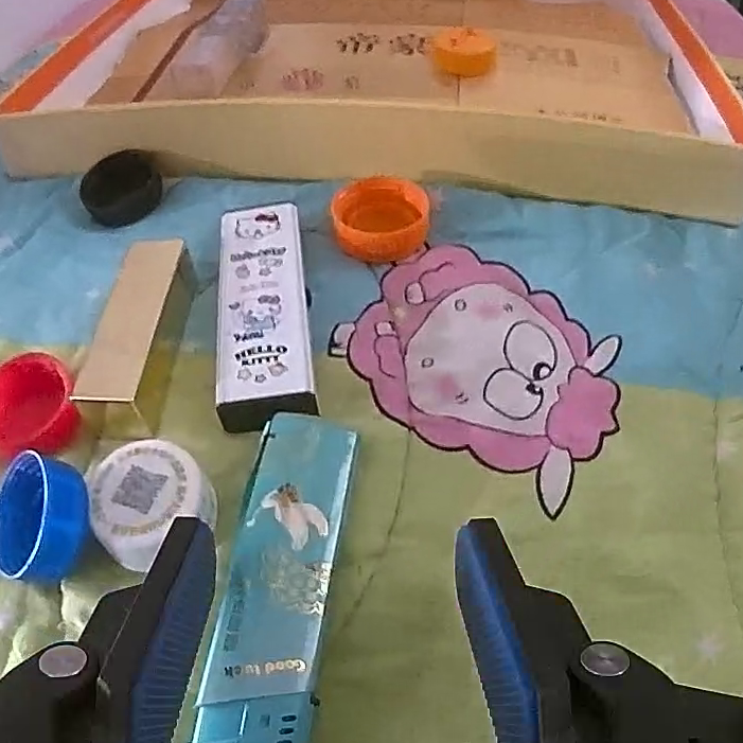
Of left or right, which half of the picture contains the gold box at <119, 396>? Left
Does the right side of the frame lie nearer to the gold box at <119, 396> than the left side does? No
Which appears later when sweeping across the photo from left to right, the black cap at <125, 186> or the orange cap at <460, 52>? The orange cap
